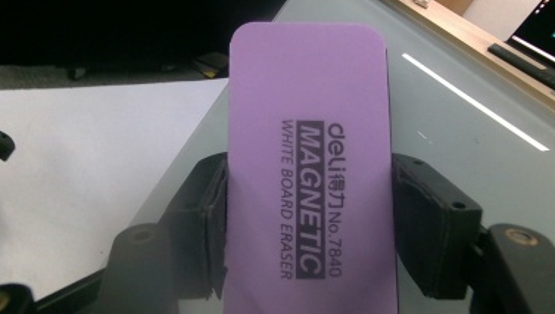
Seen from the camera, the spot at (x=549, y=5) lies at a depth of 1.402 m.
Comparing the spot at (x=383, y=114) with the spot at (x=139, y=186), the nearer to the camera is the spot at (x=383, y=114).
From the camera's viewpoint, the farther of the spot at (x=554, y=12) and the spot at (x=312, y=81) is the spot at (x=554, y=12).
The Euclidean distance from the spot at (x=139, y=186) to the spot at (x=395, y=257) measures 0.328 m.
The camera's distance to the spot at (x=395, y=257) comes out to 0.088 m.
